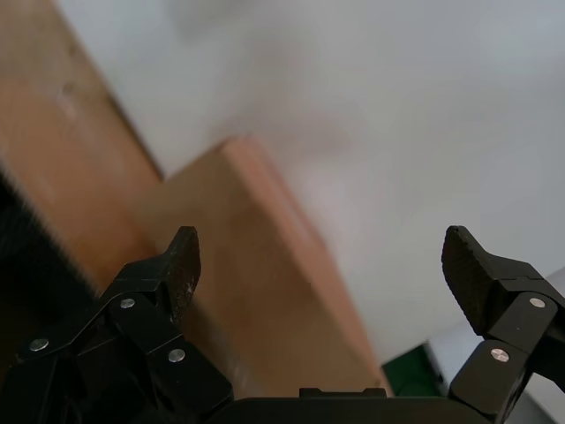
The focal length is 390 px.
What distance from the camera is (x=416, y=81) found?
403mm

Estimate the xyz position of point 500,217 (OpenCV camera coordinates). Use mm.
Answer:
(262, 7, 453)

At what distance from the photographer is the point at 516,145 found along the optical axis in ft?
1.42

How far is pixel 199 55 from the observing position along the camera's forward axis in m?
0.38

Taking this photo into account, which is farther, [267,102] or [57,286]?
[57,286]

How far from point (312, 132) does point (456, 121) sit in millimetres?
161

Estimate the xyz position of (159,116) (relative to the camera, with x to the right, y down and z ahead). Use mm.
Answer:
(-124, -97, 391)

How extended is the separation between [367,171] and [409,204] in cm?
6.5

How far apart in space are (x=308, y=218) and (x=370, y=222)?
0.07 m

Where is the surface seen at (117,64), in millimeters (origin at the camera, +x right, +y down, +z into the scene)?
(-158, -142, 373)

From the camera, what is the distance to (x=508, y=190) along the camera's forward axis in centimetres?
44.6

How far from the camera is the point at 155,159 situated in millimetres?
402

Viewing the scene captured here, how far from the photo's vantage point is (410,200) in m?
0.44

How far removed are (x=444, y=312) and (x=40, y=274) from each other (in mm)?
516

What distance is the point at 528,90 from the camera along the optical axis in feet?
1.36

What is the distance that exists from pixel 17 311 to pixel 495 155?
0.62 metres

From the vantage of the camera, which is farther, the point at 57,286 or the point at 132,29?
the point at 57,286

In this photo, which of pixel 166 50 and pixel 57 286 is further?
pixel 57 286

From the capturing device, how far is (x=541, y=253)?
46.4 cm

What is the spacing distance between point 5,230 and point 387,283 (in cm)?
40.6

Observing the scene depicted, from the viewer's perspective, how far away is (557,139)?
0.43 metres
